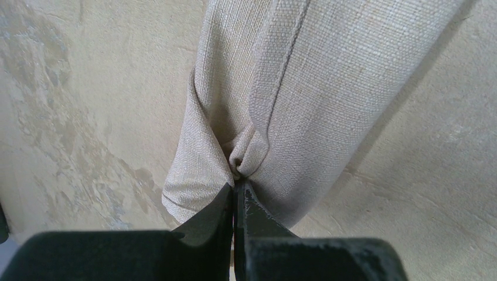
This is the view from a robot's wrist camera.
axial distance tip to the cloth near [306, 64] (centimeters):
1.7
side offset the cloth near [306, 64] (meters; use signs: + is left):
-0.031
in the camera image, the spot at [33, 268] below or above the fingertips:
below
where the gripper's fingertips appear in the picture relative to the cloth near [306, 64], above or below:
below
